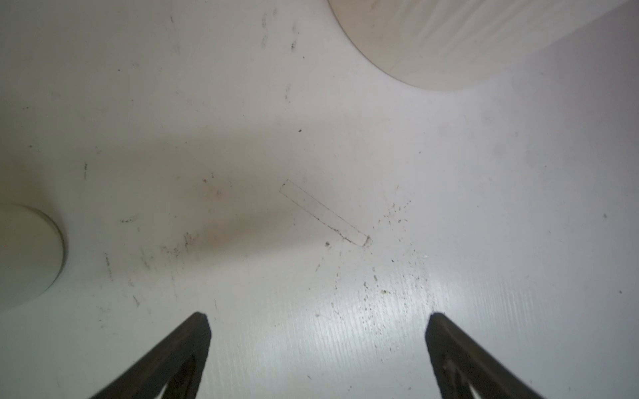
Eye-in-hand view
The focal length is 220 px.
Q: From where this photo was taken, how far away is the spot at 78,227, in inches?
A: 6.2
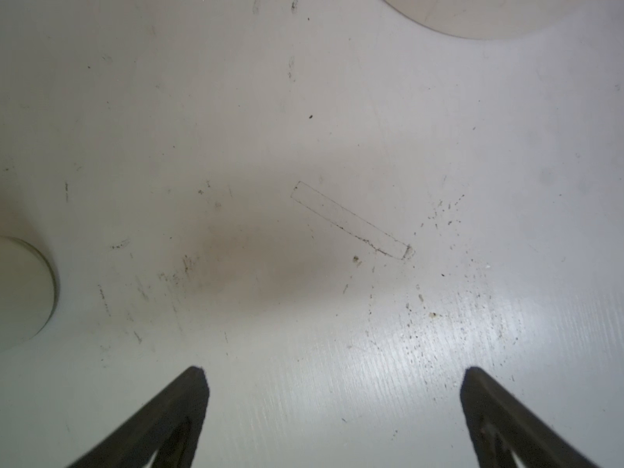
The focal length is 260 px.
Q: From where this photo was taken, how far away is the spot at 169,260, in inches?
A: 6.9
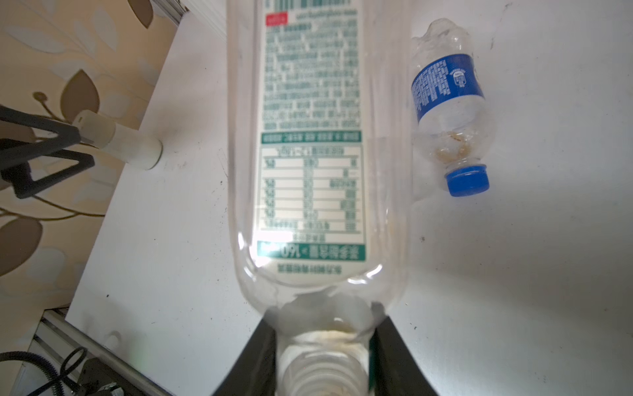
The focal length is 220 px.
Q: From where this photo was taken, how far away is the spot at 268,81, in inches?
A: 3.0
